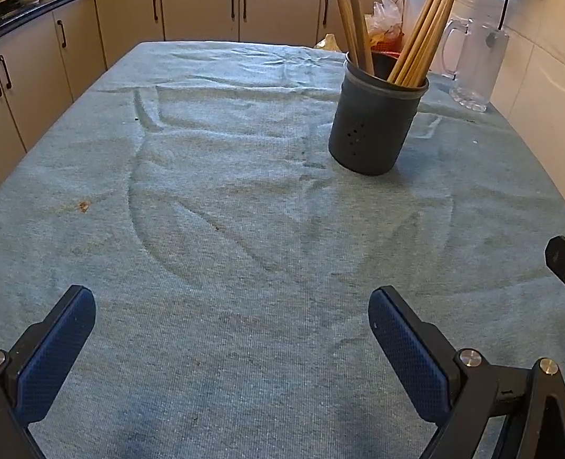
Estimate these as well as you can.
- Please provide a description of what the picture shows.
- The picture shows a blue cloth spread over a surface, with a dark cup of wooden sticks and a clear mug towards the back and two dark gripper fingers in the foreground.
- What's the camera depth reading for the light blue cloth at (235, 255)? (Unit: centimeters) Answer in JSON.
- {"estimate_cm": 23.1}
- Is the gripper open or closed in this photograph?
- The gripper is open.
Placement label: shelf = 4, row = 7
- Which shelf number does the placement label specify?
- Shelf 4
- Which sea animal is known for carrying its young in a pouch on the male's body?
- The male seahorse carries its young in a pouch.
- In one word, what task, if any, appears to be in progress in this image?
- None
